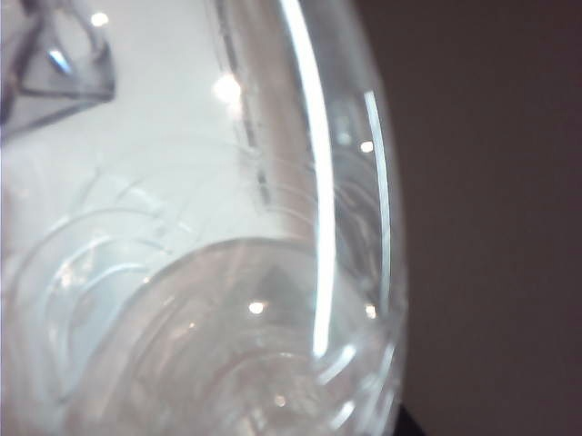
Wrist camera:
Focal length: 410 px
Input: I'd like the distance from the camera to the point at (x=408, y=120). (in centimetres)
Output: Approx. 41.8 cm
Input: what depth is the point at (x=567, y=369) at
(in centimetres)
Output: Approx. 36.5 cm
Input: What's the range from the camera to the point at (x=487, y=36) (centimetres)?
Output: Approx. 37.4 cm
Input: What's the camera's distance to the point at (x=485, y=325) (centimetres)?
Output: Approx. 39.8 cm
